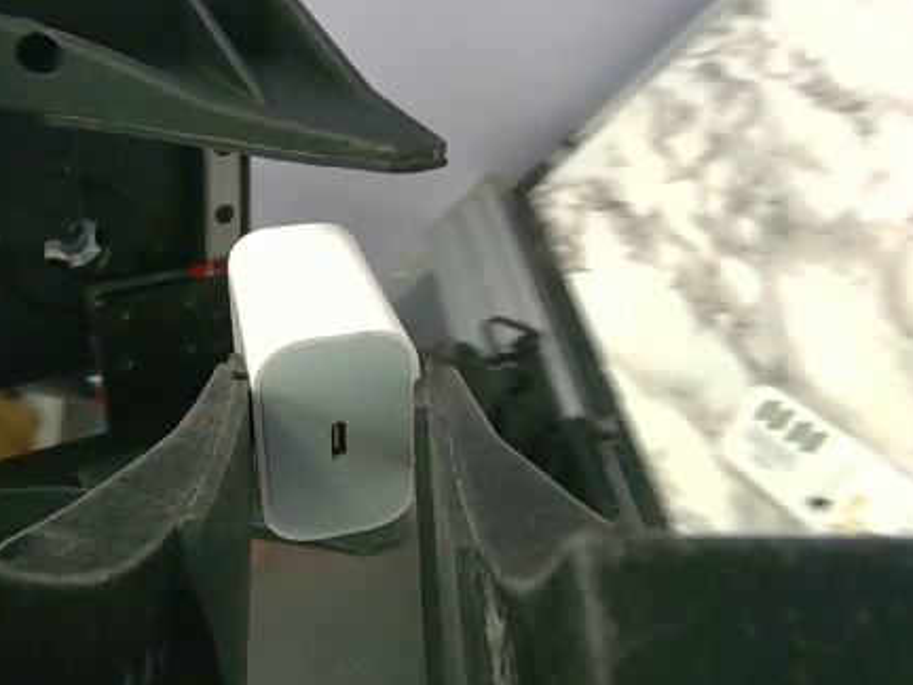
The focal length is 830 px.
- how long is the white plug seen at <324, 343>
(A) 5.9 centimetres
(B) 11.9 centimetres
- (A) 5.9 centimetres
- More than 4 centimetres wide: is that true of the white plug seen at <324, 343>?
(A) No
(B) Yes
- (A) No
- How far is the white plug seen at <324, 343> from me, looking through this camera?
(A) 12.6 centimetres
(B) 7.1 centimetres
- (A) 12.6 centimetres
